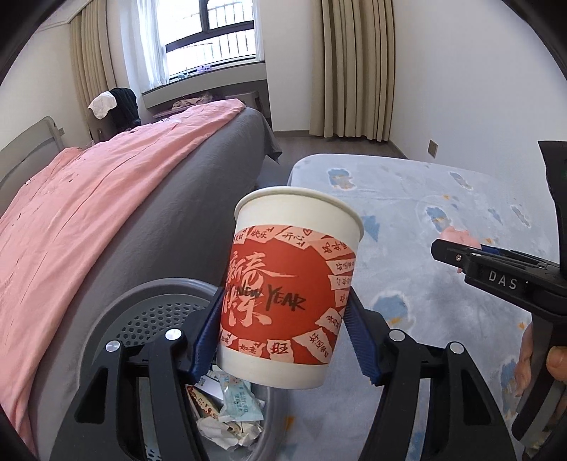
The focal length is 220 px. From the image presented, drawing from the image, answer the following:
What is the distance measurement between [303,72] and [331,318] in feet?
6.421

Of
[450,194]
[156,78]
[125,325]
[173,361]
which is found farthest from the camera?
[156,78]

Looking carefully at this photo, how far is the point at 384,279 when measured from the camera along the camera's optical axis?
0.244 m

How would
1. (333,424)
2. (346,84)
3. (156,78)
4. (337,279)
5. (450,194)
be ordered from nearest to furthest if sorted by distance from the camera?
1. (337,279)
2. (333,424)
3. (450,194)
4. (346,84)
5. (156,78)

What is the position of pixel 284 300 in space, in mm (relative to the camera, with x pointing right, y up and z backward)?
(0, -21, -77)

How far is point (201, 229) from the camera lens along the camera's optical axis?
46.9 centimetres

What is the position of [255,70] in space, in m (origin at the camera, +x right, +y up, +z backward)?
(-0.270, 1.571, -1.535)

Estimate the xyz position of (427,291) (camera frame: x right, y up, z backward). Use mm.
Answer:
(178, -61, -224)

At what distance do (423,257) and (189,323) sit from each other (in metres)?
0.296

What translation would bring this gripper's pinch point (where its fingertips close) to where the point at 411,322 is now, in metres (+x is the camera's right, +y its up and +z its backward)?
(0.140, -0.055, -0.070)

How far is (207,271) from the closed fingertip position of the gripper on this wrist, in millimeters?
407

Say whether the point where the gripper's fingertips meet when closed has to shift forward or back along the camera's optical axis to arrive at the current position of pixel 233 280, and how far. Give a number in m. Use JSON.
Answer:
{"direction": "back", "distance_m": 0.042}

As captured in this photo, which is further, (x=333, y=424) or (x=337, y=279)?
(x=333, y=424)

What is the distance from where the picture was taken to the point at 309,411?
0.150 meters

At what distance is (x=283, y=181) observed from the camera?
1.302 m

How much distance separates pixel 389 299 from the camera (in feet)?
0.736

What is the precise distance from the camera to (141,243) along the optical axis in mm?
314

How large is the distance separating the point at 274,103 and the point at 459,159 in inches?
60.59

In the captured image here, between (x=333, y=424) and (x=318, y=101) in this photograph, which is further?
(x=318, y=101)

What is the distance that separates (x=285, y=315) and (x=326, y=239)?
3.4 centimetres

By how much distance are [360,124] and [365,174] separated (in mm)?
1546

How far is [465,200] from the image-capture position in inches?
13.81

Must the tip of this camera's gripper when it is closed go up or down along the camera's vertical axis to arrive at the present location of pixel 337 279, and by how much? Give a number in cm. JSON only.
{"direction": "up", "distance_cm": 1.9}

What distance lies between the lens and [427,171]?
1.442 ft

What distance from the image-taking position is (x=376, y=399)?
0.150m

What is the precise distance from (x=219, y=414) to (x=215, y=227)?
1.387ft

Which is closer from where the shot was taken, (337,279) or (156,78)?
(337,279)
